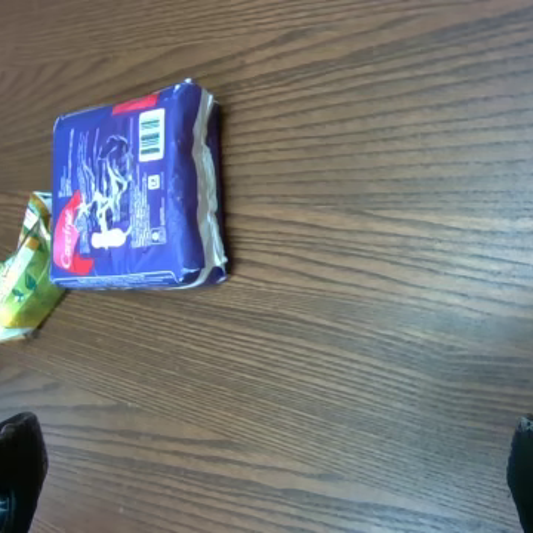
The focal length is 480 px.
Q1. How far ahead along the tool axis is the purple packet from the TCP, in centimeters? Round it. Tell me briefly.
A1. About 23 cm along the axis.

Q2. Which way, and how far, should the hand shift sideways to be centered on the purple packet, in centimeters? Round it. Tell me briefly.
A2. Roughly 9 cm left.

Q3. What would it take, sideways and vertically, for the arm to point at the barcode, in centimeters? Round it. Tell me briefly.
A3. About 8 cm left and 3 cm up.

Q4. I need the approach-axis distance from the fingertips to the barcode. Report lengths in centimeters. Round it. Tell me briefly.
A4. Still 24 cm.

